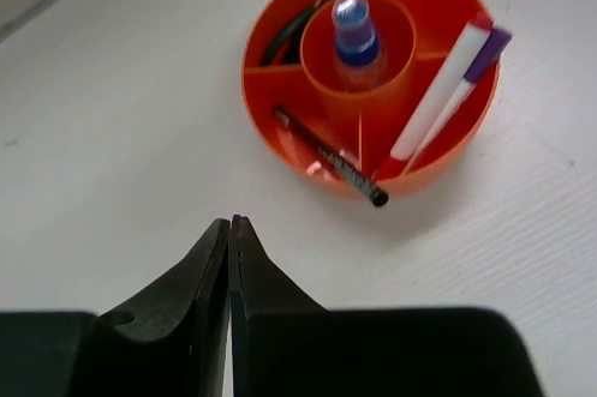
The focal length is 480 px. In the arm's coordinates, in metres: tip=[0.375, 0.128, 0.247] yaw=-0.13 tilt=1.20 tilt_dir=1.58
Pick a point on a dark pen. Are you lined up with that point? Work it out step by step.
Dark pen: at (330, 157)
Where the gripper would land if lowered vertically: (344, 275)
Offset right in the picture ≈ 0.011 m (measured in the arm's xy plane; from this camera angle, the point appears left of the landing spot)
Offset up in the picture ≈ 0.061 m
Picture right, in the arm's axes = (cos(yaw), sin(yaw)) = (cos(-0.13), sin(-0.13)) = (0.992, -0.130)
Picture up, in the arm's axes = (-sin(yaw), cos(yaw)) = (0.130, 0.992)
Move = offset right × picture right + offset up × picture up = 0.011 × (0.992, -0.130) + 0.061 × (0.130, 0.992) = (0.019, 0.059) m
Target = tip + move = (0.375, 0.128) + (0.019, 0.059) = (0.394, 0.187) m
Length of the move = √(0.019² + 0.059²) = 0.062 m
Lined up (within 0.02 m)? 0.062 ≥ 0.02, so no
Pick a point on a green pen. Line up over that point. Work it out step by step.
Green pen: at (282, 43)
Where the gripper would land if lowered vertically: (344, 275)
Offset right in the picture ≈ -0.013 m
Offset up in the picture ≈ 0.138 m
Picture right, in the arm's axes = (cos(yaw), sin(yaw)) = (cos(-0.13), sin(-0.13)) = (0.992, -0.130)
Picture up, in the arm's axes = (-sin(yaw), cos(yaw)) = (0.130, 0.992)
Move = offset right × picture right + offset up × picture up = -0.013 × (0.992, -0.130) + 0.138 × (0.130, 0.992) = (0.005, 0.139) m
Target = tip + move = (0.375, 0.128) + (0.005, 0.139) = (0.380, 0.267) m
Length of the move = √(0.005² + 0.139²) = 0.139 m
Already lined up (within 0.02 m)? 0.139 ≥ 0.02, so no
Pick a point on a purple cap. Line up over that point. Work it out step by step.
Purple cap: at (487, 54)
Where the gripper would land if lowered vertically: (344, 275)
Offset right in the picture ≈ 0.100 m
Offset up in the picture ≈ 0.103 m
Picture right, in the arm's axes = (cos(yaw), sin(yaw)) = (cos(-0.13), sin(-0.13)) = (0.992, -0.130)
Picture up, in the arm's axes = (-sin(yaw), cos(yaw)) = (0.130, 0.992)
Move = offset right × picture right + offset up × picture up = 0.100 × (0.992, -0.130) + 0.103 × (0.130, 0.992) = (0.113, 0.089) m
Target = tip + move = (0.375, 0.128) + (0.113, 0.089) = (0.488, 0.217) m
Length of the move = √(0.113² + 0.089²) = 0.144 m
Already lined up (within 0.02 m)? 0.144 ≥ 0.02, so no
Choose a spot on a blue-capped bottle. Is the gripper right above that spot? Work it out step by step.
Blue-capped bottle: at (354, 37)
Where the gripper would land if lowered vertically: (344, 275)
Offset right in the picture ≈ 0.036 m
Offset up in the picture ≈ 0.100 m
Picture right, in the arm's axes = (cos(yaw), sin(yaw)) = (cos(-0.13), sin(-0.13)) = (0.992, -0.130)
Picture up, in the arm's axes = (-sin(yaw), cos(yaw)) = (0.130, 0.992)
Move = offset right × picture right + offset up × picture up = 0.036 × (0.992, -0.130) + 0.100 × (0.130, 0.992) = (0.049, 0.095) m
Target = tip + move = (0.375, 0.128) + (0.049, 0.095) = (0.424, 0.223) m
Length of the move = √(0.049² + 0.095²) = 0.107 m
Lined up (within 0.02 m)? 0.107 ≥ 0.02, so no
